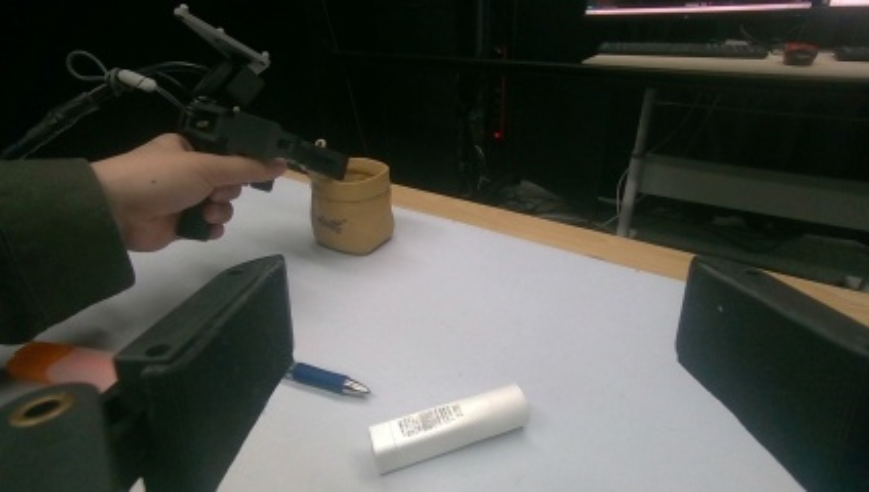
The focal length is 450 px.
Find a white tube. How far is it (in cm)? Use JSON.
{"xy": [447, 425], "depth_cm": 24.1}
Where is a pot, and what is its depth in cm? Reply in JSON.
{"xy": [351, 208], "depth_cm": 42.1}
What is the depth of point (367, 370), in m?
0.31
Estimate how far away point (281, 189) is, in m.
0.61
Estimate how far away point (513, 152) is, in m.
2.19
